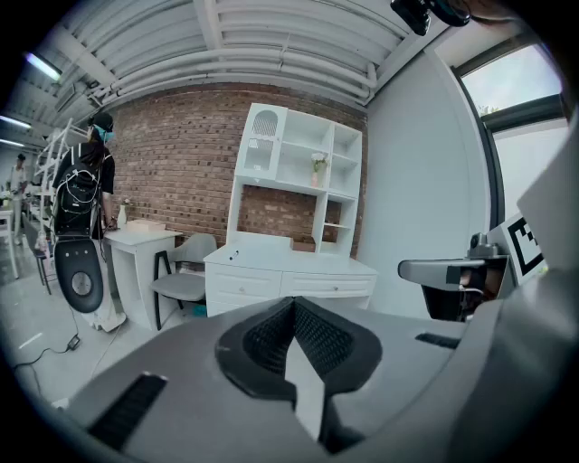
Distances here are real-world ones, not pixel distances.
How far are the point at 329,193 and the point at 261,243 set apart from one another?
70.3 cm

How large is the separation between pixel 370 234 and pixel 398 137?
100.1cm

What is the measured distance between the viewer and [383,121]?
3.589ft

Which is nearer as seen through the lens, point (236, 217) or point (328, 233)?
point (236, 217)

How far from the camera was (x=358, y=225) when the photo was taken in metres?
1.426

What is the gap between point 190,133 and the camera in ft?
3.530

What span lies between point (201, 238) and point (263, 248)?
0.601m

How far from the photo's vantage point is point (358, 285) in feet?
2.395

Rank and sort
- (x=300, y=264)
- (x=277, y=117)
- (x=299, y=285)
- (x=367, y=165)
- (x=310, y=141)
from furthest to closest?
(x=367, y=165) → (x=310, y=141) → (x=277, y=117) → (x=300, y=264) → (x=299, y=285)

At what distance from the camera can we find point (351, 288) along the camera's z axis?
0.726 meters

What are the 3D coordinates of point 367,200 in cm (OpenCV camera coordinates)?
(85.4, -33.5, 136.9)

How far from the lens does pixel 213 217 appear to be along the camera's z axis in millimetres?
1204

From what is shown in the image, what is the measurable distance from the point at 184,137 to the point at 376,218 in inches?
85.84

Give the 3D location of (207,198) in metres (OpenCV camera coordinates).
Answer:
(-0.792, -0.310, 1.180)

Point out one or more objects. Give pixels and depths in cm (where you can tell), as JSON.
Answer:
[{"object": "person", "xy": [84, 185]}, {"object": "desk", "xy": [288, 269], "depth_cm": 66.1}]

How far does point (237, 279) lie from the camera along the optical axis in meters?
0.627

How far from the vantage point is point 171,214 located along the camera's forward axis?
44.86 inches

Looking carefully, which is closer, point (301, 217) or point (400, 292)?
point (400, 292)
